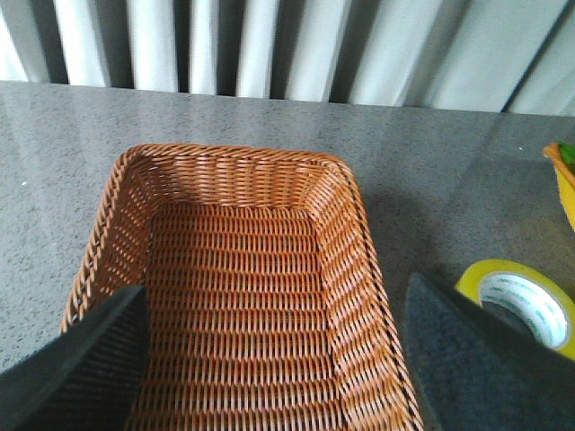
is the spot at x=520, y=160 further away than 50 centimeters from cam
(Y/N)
Y
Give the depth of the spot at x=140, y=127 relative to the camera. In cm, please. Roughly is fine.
58 centimeters from the camera.
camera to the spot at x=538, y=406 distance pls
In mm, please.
Somewhere near 63 millimeters.
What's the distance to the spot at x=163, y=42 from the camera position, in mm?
Estimated at 603 millimeters.
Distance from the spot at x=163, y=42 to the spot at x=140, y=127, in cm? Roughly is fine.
Looks like 12 centimeters.
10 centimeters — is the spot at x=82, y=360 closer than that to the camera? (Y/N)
Y
